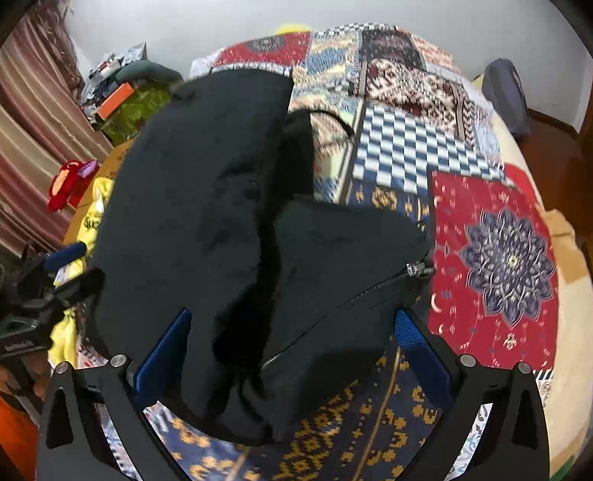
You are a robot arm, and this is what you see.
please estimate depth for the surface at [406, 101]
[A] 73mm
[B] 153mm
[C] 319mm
C
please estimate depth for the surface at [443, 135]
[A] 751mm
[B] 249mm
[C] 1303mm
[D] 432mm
B
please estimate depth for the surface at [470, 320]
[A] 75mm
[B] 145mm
B
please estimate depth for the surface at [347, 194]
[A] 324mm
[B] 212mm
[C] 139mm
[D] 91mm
B
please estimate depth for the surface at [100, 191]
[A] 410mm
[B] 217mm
A
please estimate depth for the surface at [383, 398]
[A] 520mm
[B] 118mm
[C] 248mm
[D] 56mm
B
